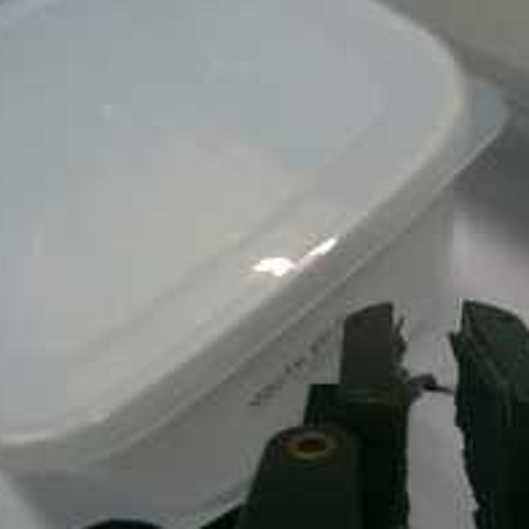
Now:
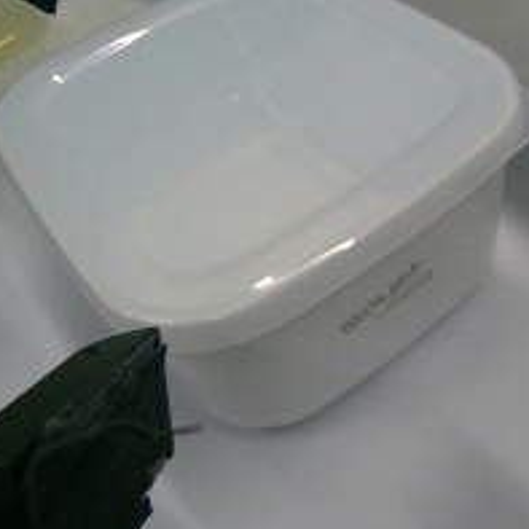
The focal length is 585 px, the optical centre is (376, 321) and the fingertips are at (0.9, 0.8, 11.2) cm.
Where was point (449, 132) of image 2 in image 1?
[378, 146]
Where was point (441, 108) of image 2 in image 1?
[367, 111]
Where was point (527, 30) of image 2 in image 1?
out of view
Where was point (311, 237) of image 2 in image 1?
[216, 288]
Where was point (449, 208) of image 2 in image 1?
[383, 252]
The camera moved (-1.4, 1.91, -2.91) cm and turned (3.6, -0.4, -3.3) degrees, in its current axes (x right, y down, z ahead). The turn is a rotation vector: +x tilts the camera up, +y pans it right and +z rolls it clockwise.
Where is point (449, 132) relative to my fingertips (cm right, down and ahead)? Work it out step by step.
Match in image 1: (378, 146)
Lens distortion: small
With the camera's turn undone = (378, 146) rotated by (-3.6, 0.4, 3.3) degrees = (391, 186)
Disparity in x = 391 − 449 = -58 px
Pixels from centre = 391 − 376 = 15 px
Depth = (focal length × move right − pixels from centre × move ahead) ÷ disparity = (585 × (-1.4) − 15 × (-2.91)) ÷ (-58) = (-819 − (-43.65)) ÷ (-58) = -775.35 ÷ (-58) = 13.4 cm
Right of the camera = (x − centre x) × depth ÷ focal length = (449 − 376) × 13.4 ÷ 585 = 1.7 cm
Down from the camera = (y − centre y) × depth ÷ focal length = (132 − 321) × 13.4 ÷ 585 = -4.3 cm
From the fingertips = (right, down, depth) − fingertips = (1.7, -4.3, 13.4) − (0.9, 0.8, 11.2) = (0.8, -5.1, 2.2) cm
Would closing now pinch that exact spot? no
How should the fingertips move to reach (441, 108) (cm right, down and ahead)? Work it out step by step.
Match in image 1: (367, 111)
Lens distortion: small
With the camera's turn undone = (367, 111) rotated by (-3.6, 0.4, 3.3) degrees = (382, 152)
Disparity in x = 382 − 441 = -59 px
Pixels from centre = 382 − 376 = 6 px
Depth = (focal length × move right − pixels from centre × move ahead) ÷ disparity = (585 × (-1.4) − 6 × (-2.91)) ÷ (-59) = (-819 − (-17.46)) ÷ (-59) = -801.54 ÷ (-59) = 13.6 cm
Right of the camera = (x − centre x) × depth ÷ focal length = (441 − 376) × 13.6 ÷ 585 = 1.5 cm
Down from the camera = (y − centre y) × depth ÷ focal length = (108 − 321) × 13.6 ÷ 585 = -5.0 cm
From the fingertips = (right, down, depth) − fingertips = (1.5, -5.0, 13.6) − (0.9, 0.8, 11.2) = (0.6, -5.8, 2.4) cm
Would closing now pinch that exact spot? no
